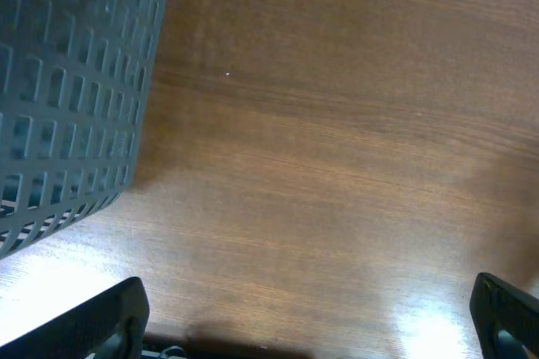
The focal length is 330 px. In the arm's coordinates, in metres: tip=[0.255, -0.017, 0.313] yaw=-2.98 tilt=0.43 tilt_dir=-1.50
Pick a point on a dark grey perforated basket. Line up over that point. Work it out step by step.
Dark grey perforated basket: pixel (73, 41)
Spot straight below the gripper: (300, 197)
Offset right in the picture ≈ -0.163 m
Offset up in the picture ≈ 0.125 m
Picture right, in the arm's axes = (cos(yaw), sin(yaw)) = (cos(-2.98), sin(-2.98)) = (-0.987, -0.161)
Picture up, in the arm's axes = (-sin(yaw), cos(yaw)) = (0.161, -0.987)
Move = offset right × picture right + offset up × picture up = -0.163 × (-0.987, -0.161) + 0.125 × (0.161, -0.987) = (0.181, -0.097) m
Target = tip + move = (0.255, -0.017) + (0.181, -0.097) = (0.436, -0.114) m
Distance to move = √(0.181² + (-0.097)²) = 0.205 m
Lined up before moving (within 0.02 m)? 0.205 ≥ 0.02, so no
